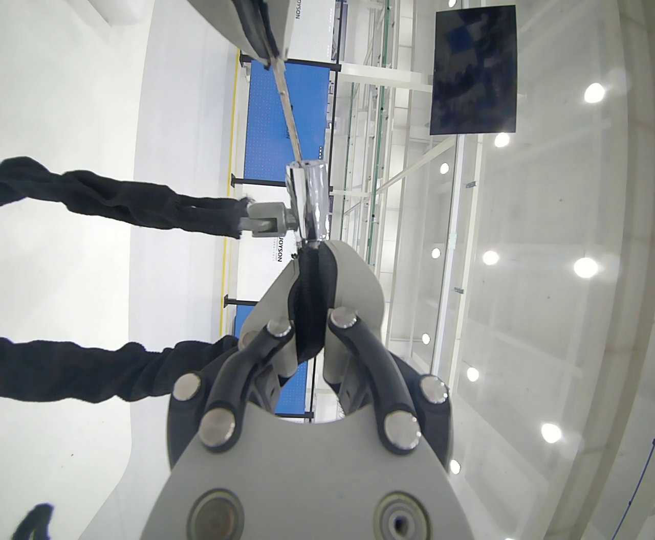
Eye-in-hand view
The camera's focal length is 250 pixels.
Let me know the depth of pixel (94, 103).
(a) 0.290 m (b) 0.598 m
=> a
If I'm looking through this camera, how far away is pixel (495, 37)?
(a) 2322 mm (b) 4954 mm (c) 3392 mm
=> a
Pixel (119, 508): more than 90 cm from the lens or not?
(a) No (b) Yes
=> b
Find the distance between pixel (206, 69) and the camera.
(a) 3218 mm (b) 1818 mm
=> b
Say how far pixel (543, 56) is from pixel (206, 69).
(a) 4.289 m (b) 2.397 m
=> a
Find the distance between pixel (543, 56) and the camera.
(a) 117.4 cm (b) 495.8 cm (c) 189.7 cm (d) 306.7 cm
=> d
